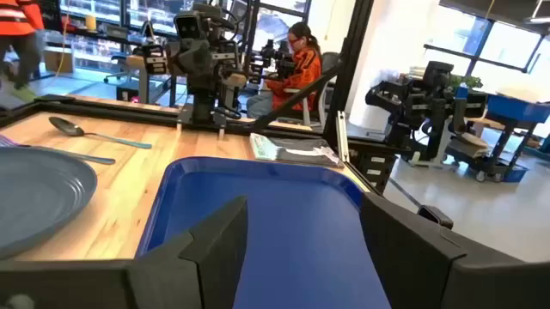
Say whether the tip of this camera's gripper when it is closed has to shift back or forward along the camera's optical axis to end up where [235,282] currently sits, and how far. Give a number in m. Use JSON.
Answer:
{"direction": "back", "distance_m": 0.023}

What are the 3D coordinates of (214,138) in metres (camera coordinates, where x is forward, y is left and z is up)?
(0.696, 0.158, 0.047)

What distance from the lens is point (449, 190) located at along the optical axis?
10.725 feet

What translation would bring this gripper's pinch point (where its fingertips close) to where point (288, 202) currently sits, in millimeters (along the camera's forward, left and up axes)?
(366, -8, -57)

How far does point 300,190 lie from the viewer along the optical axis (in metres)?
0.525

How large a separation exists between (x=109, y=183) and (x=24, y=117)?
0.348 metres

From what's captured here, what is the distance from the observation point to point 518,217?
2902mm

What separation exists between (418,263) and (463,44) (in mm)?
5379

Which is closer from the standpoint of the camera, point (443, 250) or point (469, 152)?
point (443, 250)

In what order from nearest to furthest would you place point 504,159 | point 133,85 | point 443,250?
point 443,250
point 133,85
point 504,159

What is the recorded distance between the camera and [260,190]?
498 mm

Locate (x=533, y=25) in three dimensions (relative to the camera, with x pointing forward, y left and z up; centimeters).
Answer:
(418.4, -387.6, 200.5)

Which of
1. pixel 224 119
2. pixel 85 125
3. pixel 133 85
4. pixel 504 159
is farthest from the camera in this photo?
pixel 504 159

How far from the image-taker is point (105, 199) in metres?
0.393

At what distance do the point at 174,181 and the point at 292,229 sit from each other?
21.3 cm

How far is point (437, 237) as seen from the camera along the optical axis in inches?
2.68

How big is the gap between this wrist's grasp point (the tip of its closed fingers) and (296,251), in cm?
27.4

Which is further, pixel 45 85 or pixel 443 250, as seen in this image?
pixel 45 85

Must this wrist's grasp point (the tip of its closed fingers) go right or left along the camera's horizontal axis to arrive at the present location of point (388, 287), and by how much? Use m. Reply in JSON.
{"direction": "right", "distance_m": 0.024}

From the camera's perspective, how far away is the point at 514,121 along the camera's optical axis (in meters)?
3.651

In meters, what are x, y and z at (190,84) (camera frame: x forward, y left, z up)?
(0.682, 0.214, 0.179)

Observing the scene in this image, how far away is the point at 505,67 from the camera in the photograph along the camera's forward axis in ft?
14.077

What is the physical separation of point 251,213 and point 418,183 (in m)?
3.327

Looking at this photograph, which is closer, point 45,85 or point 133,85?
point 133,85

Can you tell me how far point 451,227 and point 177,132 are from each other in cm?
60.2

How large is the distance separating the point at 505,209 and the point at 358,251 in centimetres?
360.2

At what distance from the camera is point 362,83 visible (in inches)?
158.79
